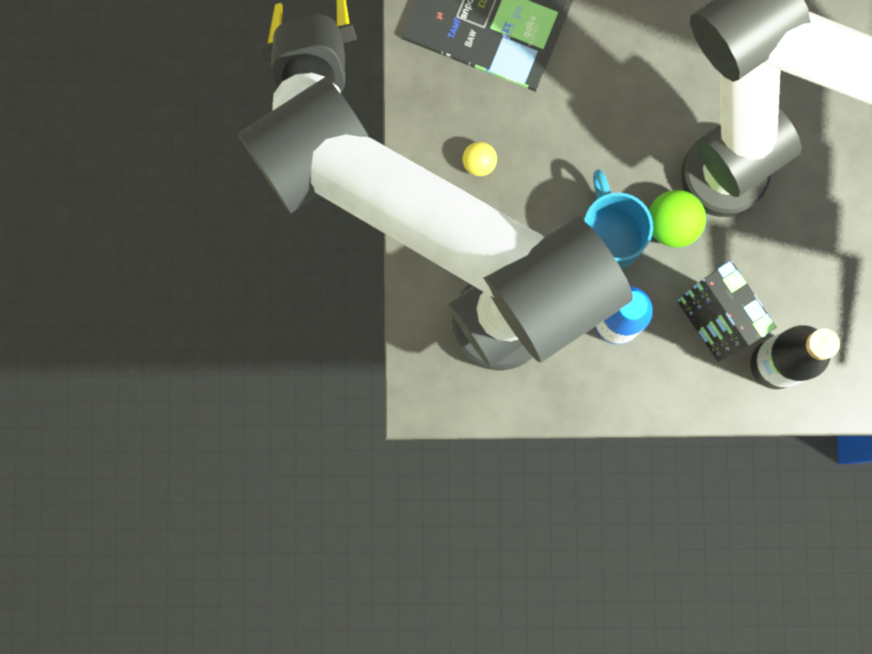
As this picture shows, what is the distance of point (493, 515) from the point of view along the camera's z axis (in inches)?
109.09

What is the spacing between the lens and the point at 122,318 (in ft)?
9.212

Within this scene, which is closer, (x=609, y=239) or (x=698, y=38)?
(x=698, y=38)

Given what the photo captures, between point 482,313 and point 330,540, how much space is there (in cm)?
119.5

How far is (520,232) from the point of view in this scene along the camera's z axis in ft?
4.296

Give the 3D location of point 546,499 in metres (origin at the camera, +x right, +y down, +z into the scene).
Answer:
(0.193, 0.301, 2.775)

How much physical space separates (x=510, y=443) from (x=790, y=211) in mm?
1013

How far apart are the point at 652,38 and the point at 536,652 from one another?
1.243 metres

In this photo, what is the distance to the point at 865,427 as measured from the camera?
184.8cm

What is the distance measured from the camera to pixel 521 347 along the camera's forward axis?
1.822 metres

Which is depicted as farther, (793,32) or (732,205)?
(732,205)

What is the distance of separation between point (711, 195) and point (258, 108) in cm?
121.9

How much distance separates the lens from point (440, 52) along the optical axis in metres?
1.888

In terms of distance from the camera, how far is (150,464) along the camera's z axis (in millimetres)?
2779

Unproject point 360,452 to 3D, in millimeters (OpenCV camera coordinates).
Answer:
(-133, 221, 2782)

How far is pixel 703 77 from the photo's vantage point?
6.217 feet

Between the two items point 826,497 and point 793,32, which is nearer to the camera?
point 793,32

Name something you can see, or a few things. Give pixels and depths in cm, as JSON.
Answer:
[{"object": "ball", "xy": [480, 159], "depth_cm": 184.2}]
